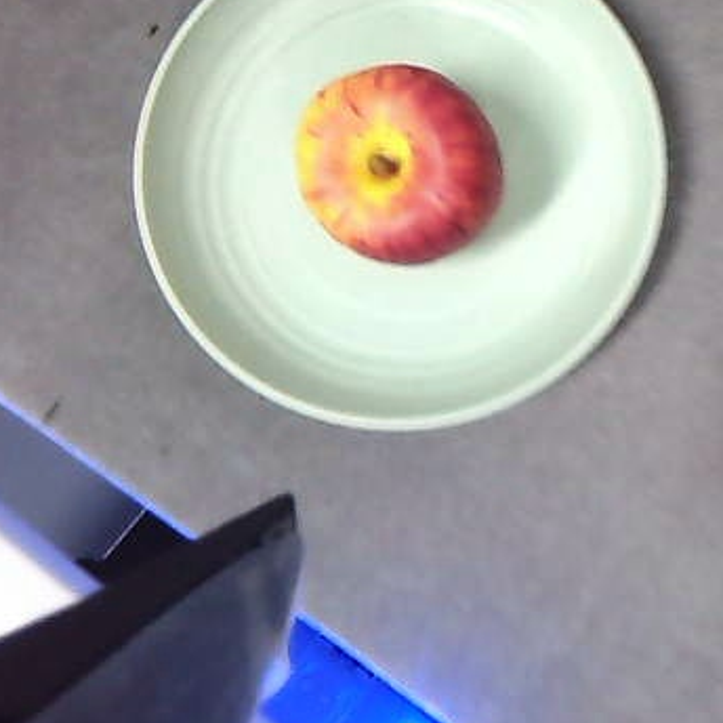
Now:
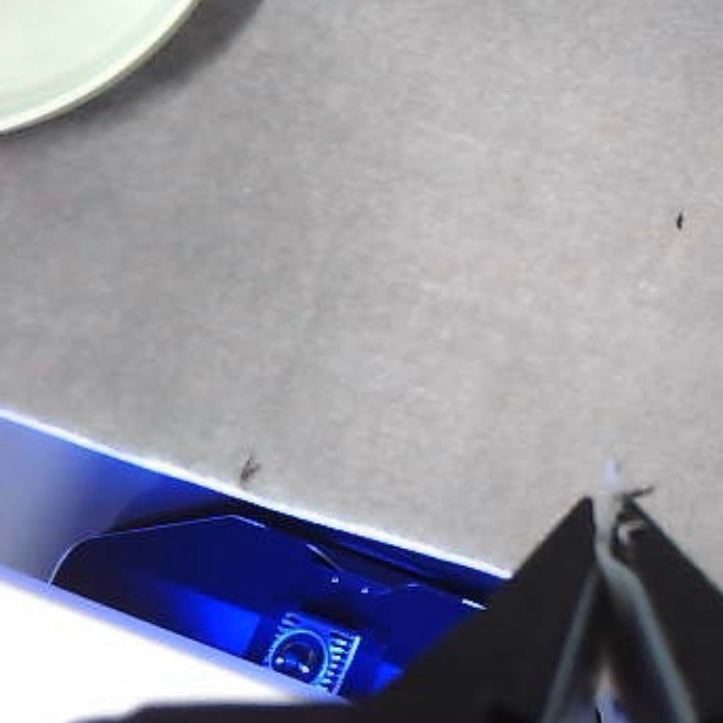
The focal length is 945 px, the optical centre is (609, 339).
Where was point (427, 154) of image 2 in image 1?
[715, 519]
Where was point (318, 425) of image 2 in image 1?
out of view
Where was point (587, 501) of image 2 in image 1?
on the gripper
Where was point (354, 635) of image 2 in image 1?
hidden
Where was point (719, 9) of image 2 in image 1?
out of view
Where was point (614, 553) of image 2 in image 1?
on the gripper
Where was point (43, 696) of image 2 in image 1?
out of view
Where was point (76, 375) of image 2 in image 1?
[388, 623]
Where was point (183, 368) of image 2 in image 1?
[472, 645]
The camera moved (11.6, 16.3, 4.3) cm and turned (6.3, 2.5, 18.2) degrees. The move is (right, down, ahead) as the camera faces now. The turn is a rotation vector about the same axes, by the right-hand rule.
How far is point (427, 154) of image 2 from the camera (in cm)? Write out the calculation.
Same point in image 1: (715, 519)
Lens distortion: small
Without the rotation = (715, 519) rotated by (-6.3, -2.5, -18.2) degrees = (745, 589)
Shift in y = 589 − 154 = 435 px
Pixels from centre = 589 − 339 = 250 px
Depth = (focal length × move down − pixels from centre × move ahead) / shift = (945 × 16.3 − 250 × 4.3) / 435 = (15403.5 − 1075) / 435 = 14328.5 / 435 = 32.9 cm
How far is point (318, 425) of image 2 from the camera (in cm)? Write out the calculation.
Same point in image 1: out of view, so can't triangulate
Depth by eye ≈ 30.8 cm
